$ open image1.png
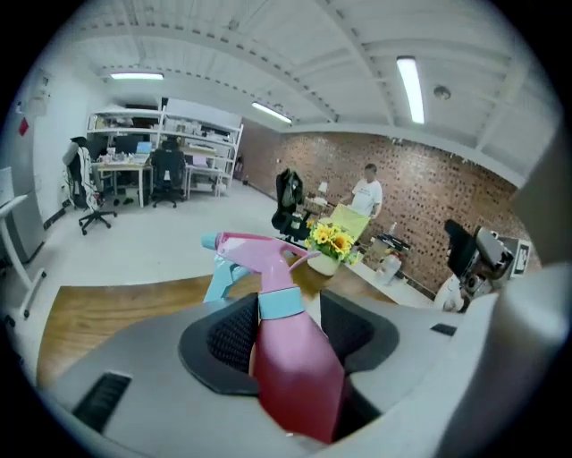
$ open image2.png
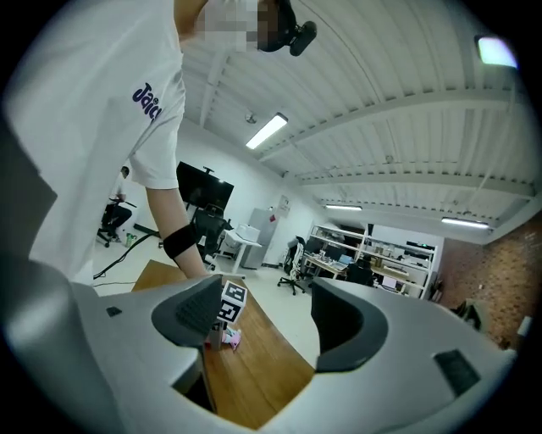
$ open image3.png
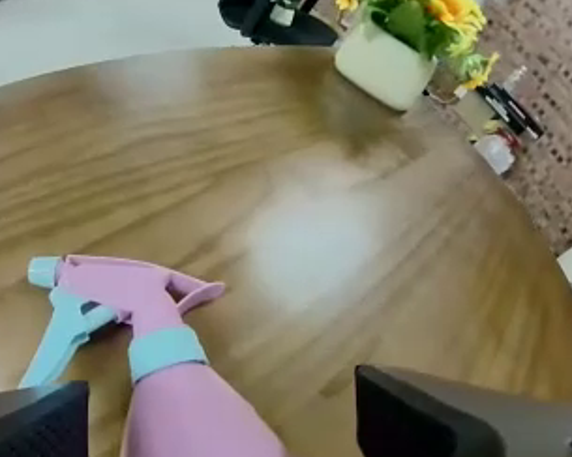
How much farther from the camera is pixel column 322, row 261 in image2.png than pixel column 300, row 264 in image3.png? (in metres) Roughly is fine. 2.9 m.
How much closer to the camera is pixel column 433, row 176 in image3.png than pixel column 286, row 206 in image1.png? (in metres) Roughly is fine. 1.4 m.
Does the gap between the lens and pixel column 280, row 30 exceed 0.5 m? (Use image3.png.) Yes.
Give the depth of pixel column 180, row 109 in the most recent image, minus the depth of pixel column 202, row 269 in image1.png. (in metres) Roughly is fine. -1.0 m.
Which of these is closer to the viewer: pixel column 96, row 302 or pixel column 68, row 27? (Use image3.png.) Pixel column 96, row 302.
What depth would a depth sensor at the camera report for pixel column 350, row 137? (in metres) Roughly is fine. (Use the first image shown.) 2.7 m.
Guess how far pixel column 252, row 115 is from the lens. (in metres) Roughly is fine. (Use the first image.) 3.4 m.
